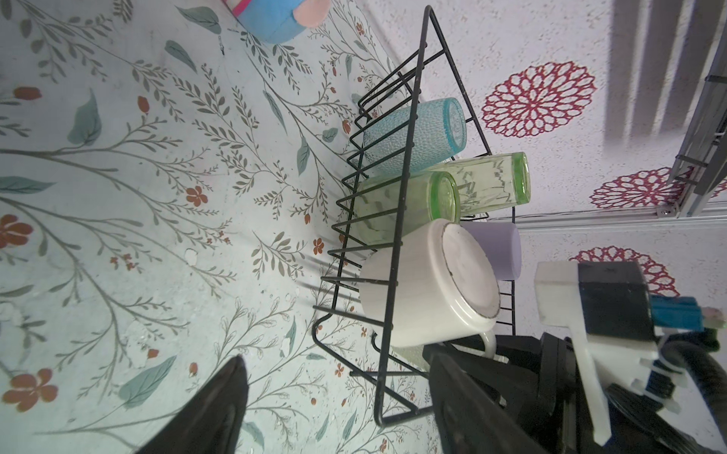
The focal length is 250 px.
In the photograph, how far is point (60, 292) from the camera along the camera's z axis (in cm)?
13.8

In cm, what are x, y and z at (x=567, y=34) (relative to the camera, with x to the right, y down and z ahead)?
(33.3, -26.2, 37.4)

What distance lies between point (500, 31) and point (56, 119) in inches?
20.63

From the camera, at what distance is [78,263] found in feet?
0.473

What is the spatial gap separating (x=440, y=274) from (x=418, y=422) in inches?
14.84

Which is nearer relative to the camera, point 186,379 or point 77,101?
point 77,101

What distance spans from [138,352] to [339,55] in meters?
0.347

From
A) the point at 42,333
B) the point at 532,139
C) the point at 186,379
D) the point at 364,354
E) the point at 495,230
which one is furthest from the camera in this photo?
the point at 532,139

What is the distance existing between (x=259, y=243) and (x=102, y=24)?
0.168m

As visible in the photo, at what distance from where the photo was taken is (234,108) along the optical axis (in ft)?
0.715

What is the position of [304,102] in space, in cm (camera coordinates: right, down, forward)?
(-4.1, -12.5, 27.6)

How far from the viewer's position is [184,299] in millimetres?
182

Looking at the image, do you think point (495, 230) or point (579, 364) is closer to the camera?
point (579, 364)

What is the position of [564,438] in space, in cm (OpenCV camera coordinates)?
(12.8, 11.4, 14.6)

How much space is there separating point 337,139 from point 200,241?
190 millimetres

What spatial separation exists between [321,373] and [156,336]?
0.540 ft

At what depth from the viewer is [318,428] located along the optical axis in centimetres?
26.4

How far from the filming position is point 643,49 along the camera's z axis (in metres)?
0.370

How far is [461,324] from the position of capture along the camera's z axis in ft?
0.554

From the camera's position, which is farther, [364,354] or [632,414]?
[364,354]

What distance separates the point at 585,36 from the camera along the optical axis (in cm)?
37.1

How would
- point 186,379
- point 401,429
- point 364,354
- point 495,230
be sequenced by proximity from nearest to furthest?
point 186,379
point 495,230
point 364,354
point 401,429

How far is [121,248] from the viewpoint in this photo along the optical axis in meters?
0.159
